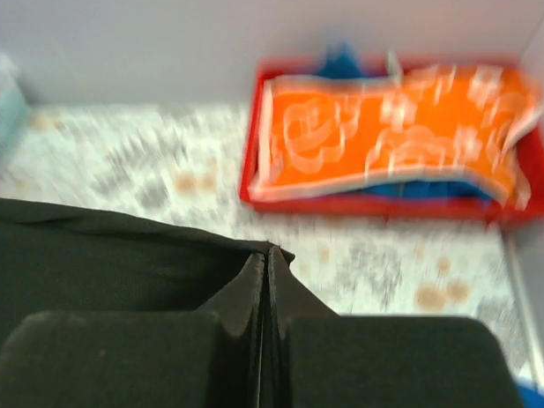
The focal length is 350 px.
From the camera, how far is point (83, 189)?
635 millimetres

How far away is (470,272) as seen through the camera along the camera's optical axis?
497 mm

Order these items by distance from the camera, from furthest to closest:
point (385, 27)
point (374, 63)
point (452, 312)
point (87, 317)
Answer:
1. point (374, 63)
2. point (385, 27)
3. point (452, 312)
4. point (87, 317)

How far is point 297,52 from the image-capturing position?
608 mm

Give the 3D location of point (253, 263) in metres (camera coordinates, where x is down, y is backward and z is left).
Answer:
(0.021, -0.122, 0.007)

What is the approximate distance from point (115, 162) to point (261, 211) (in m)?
0.312

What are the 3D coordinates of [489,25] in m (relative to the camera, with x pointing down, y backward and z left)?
(-0.276, -0.535, -0.336)

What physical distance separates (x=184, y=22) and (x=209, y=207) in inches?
12.31

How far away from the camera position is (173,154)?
25.95 inches

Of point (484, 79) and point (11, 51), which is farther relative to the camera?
point (11, 51)

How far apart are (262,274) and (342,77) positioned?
21.32 inches

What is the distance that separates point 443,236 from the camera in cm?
52.8

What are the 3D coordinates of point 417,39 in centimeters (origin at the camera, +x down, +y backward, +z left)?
(-26.9, -56.7, -23.8)

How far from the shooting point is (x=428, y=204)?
1.533 feet

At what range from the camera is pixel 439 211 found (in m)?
0.472

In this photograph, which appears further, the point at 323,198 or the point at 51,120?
the point at 51,120

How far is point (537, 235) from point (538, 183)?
0.073 meters

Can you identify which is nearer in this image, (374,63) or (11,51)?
(374,63)

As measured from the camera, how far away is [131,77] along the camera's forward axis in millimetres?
688

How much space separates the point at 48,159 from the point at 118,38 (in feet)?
0.905

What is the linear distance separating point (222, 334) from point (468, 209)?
50.3 centimetres

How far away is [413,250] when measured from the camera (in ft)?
1.710

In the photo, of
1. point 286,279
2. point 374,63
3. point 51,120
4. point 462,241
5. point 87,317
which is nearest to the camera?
point 87,317
